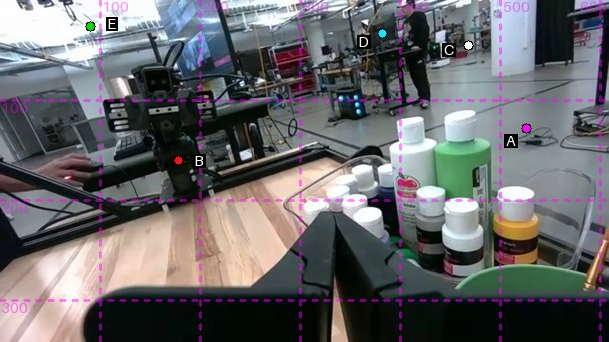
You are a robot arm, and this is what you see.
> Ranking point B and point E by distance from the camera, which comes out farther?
point E
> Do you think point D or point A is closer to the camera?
point A
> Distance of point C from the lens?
roughly 5.89 m
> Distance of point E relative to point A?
roughly 5.77 m
